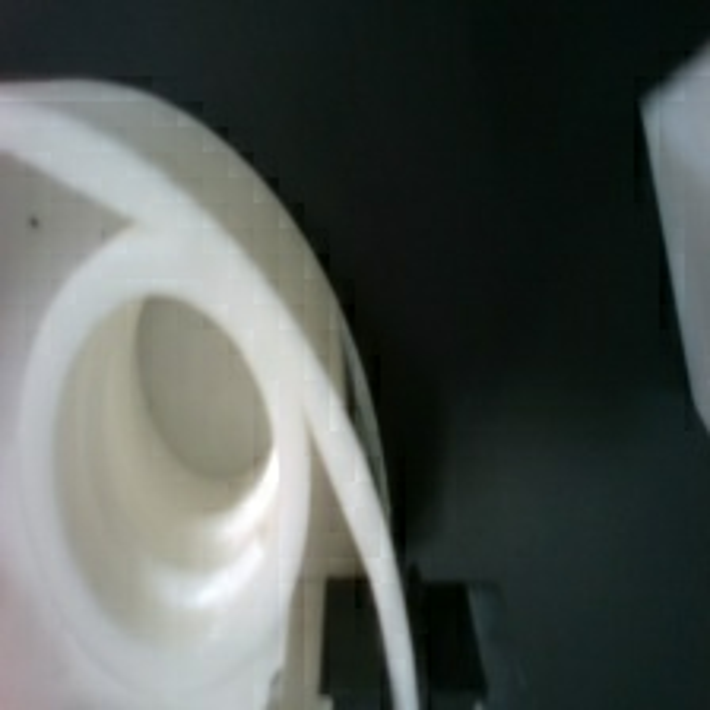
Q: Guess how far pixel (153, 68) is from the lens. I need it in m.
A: Somewhere near 0.078 metres.
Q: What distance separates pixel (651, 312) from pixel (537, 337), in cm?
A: It comes to 2.1 centimetres.
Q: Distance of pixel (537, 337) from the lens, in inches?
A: 3.6 inches.
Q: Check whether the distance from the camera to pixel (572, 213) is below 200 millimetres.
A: Yep.
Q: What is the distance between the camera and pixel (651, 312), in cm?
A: It's 9.1 centimetres away.
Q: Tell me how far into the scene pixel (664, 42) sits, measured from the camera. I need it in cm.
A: Its depth is about 8.3 centimetres.
